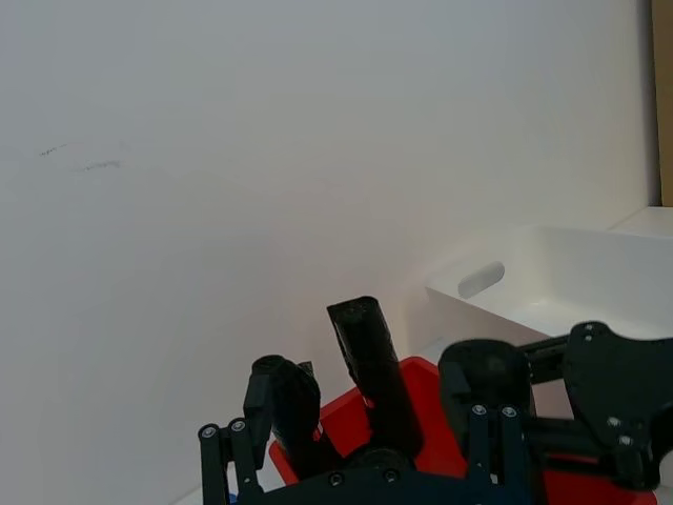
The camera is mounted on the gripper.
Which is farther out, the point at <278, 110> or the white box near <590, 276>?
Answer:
the white box near <590, 276>
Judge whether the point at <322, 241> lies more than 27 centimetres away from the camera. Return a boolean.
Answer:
true
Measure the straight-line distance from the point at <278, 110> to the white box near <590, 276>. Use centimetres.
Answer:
41.7 centimetres
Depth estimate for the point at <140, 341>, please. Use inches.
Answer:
15.9 inches
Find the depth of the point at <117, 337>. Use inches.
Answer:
15.5 inches
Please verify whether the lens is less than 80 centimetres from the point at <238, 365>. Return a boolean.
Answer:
true
